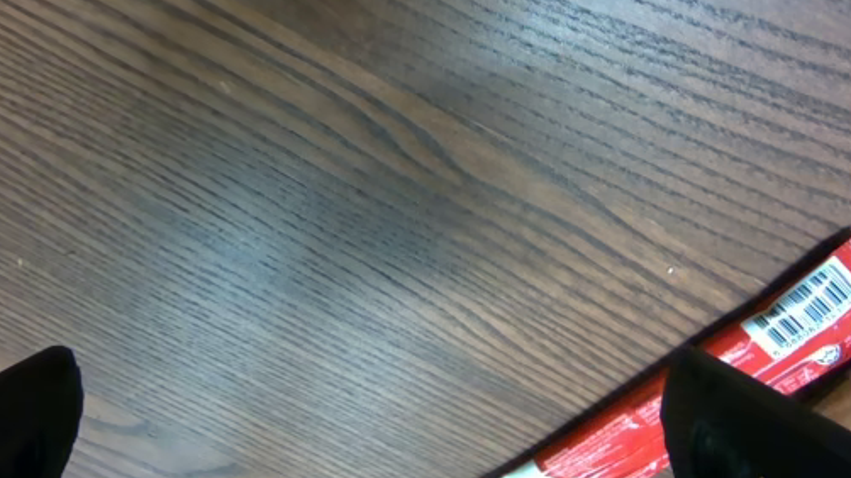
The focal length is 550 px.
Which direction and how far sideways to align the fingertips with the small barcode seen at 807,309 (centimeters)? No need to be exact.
14 centimeters right

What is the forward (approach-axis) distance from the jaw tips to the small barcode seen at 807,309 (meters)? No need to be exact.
0.06 meters

